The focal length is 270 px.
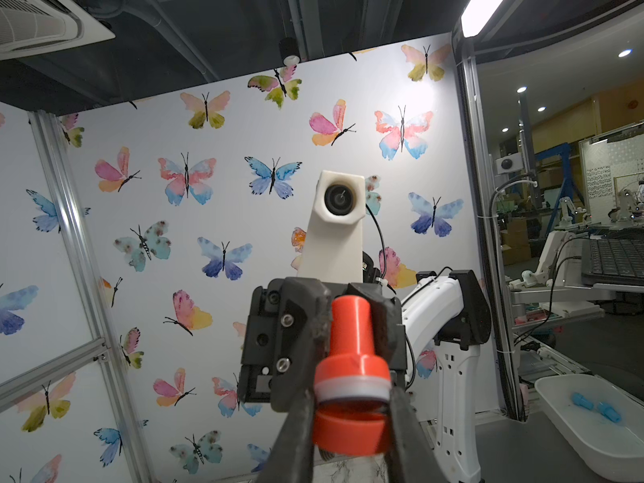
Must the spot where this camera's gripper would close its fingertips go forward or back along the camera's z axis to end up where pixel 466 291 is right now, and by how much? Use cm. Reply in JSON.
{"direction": "forward", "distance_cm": 28.7}

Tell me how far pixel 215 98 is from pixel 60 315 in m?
0.588

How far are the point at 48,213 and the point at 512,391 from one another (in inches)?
46.60

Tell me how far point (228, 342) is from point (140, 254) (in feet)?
1.001

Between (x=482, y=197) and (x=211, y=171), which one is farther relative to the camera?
(x=211, y=171)

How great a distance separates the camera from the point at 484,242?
0.652 m

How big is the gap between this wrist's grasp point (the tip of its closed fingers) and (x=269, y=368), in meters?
0.070

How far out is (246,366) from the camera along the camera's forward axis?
154 mm

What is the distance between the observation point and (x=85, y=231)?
2.382 ft

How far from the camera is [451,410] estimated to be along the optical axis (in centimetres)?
40.1

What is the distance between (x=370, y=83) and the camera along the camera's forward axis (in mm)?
668

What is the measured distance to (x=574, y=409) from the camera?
2.015 ft

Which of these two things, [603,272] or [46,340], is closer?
[603,272]

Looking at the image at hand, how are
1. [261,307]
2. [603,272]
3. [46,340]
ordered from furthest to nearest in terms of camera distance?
[46,340] → [603,272] → [261,307]

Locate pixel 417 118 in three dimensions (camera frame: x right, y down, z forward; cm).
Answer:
(24.3, -28.8, 66.5)

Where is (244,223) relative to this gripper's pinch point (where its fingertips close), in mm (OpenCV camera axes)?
(-202, -93, 620)

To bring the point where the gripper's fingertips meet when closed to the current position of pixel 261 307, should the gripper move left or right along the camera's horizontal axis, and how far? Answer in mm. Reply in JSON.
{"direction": "left", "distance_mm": 43}

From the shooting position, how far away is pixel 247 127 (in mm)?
691

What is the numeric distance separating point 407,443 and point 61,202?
0.905m

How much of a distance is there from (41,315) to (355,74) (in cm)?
86.5

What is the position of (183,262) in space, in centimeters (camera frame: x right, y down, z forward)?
(-35.1, 5.2, 72.9)

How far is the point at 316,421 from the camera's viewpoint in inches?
3.17

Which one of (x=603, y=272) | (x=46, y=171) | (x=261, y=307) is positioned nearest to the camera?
(x=261, y=307)

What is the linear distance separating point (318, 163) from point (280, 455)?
0.667 metres

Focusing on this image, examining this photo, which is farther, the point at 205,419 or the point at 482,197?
the point at 205,419

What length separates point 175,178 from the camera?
709 millimetres

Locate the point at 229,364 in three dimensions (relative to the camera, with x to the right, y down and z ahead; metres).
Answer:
(-0.247, 0.313, 0.753)
